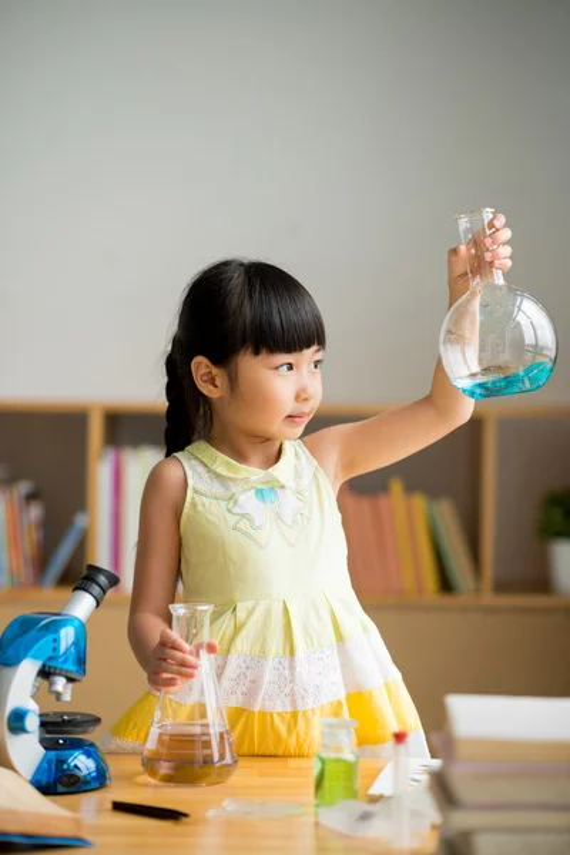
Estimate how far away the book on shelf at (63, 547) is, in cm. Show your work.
Opposite edges: (86, 512), (43, 588)
Actual size ≈ 22.3 cm
Size in pixels = √((86 - 43)² + (588 - 512)²) = 87 px
Focal length ≈ 1170 px
Distance from the camera = focal length × actual size / size in pixels = 1170 × 22.3 / 87 = 299.9 cm
